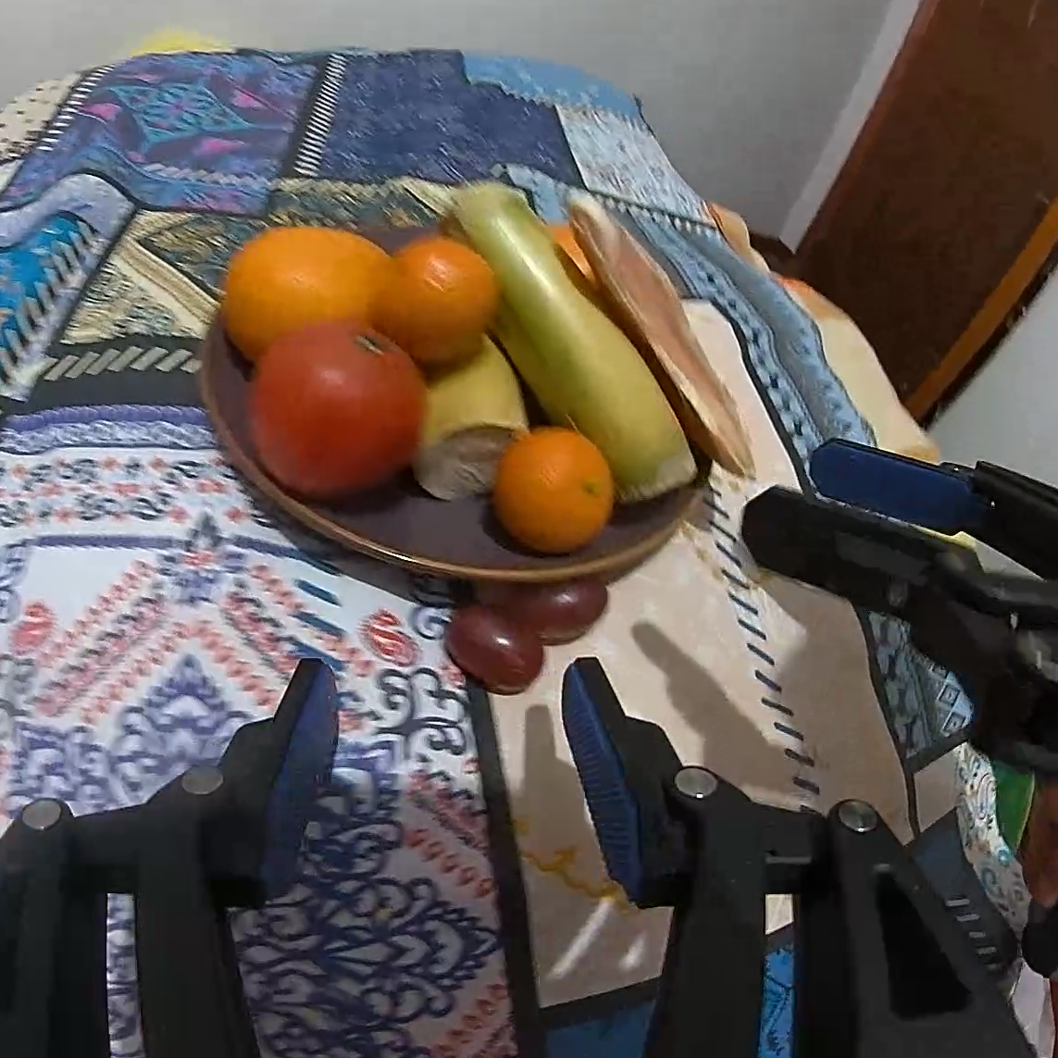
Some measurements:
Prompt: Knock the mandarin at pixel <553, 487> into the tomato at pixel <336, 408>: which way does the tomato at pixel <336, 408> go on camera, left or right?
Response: Left

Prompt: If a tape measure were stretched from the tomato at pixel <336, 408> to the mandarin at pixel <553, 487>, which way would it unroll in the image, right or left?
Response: Right

